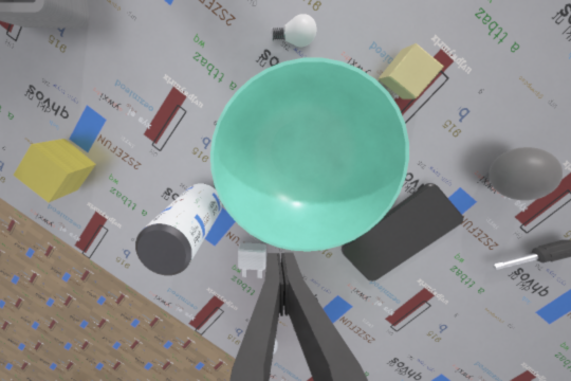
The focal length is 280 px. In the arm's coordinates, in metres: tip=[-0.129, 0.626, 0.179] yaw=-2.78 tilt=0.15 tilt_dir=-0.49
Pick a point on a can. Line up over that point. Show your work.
Can: at (179, 231)
Where the gripper would land: (283, 169)
Offset right in the image ≈ -0.090 m
Offset up in the image ≈ -0.026 m
Image right, in the arm's axes = (cos(yaw), sin(yaw)) = (cos(-2.78), sin(-2.78)) = (-0.935, -0.354)
Image up, in the arm's axes = (-sin(yaw), cos(yaw)) = (0.354, -0.935)
Move = offset right · image right + offset up · image up = -0.090 · (-0.935, -0.354) + (-0.026) · (0.354, -0.935) = (0.075, 0.056) m
Target = tip + move = (-0.129, 0.626) + (0.075, 0.056) = (-0.054, 0.682) m
Length of the move = √(0.075² + 0.056²) = 0.094 m
Lined up before moving (within 0.02 m)? 0.094 ≥ 0.02, so no
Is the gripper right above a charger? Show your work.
Charger: at (252, 257)
Where the gripper would land: (283, 169)
Offset right in the image ≈ -0.041 m
Offset up in the image ≈ -0.116 m
Image right, in the arm's axes = (cos(yaw), sin(yaw)) = (cos(-2.78), sin(-2.78)) = (-0.935, -0.354)
Image up, in the arm's axes = (-sin(yaw), cos(yaw)) = (0.354, -0.935)
Move = offset right · image right + offset up · image up = -0.041 · (-0.935, -0.354) + (-0.116) · (0.354, -0.935) = (-0.003, 0.123) m
Target = tip + move = (-0.129, 0.626) + (-0.003, 0.123) = (-0.132, 0.749) m
Length of the move = √((-0.003)² + 0.123²) = 0.123 m
Lined up (within 0.02 m)? 0.123 ≥ 0.02, so no
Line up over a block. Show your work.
Block: at (410, 72)
Where the gripper would land: (283, 169)
Offset right in the image ≈ 0.124 m
Offset up in the image ≈ 0.105 m
Image right, in the arm's axes = (cos(yaw), sin(yaw)) = (cos(-2.78), sin(-2.78)) = (-0.935, -0.354)
Image up, in the arm's axes = (-sin(yaw), cos(yaw)) = (0.354, -0.935)
Move = offset right · image right + offset up · image up = 0.124 · (-0.935, -0.354) + 0.105 · (0.354, -0.935) = (-0.079, -0.142) m
Target = tip + move = (-0.129, 0.626) + (-0.079, -0.142) = (-0.208, 0.484) m
Length of the move = √((-0.079)² + (-0.142)²) = 0.162 m
Lined up before moving (within 0.02 m)? 0.162 ≥ 0.02, so no
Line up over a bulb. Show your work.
Bulb: at (297, 31)
Where the gripper would land: (283, 169)
Offset right in the image ≈ 0.014 m
Offset up in the image ≈ 0.147 m
Image right, in the arm's axes = (cos(yaw), sin(yaw)) = (cos(-2.78), sin(-2.78)) = (-0.935, -0.354)
Image up, in the arm's axes = (-sin(yaw), cos(yaw)) = (0.354, -0.935)
Move = offset right · image right + offset up · image up = 0.014 · (-0.935, -0.354) + 0.147 · (0.354, -0.935) = (0.039, -0.142) m
Target = tip + move = (-0.129, 0.626) + (0.039, -0.142) = (-0.090, 0.484) m
Length of the move = √(0.039² + (-0.142)²) = 0.147 m
Lined up before moving (within 0.02 m)? 0.147 ≥ 0.02, so no
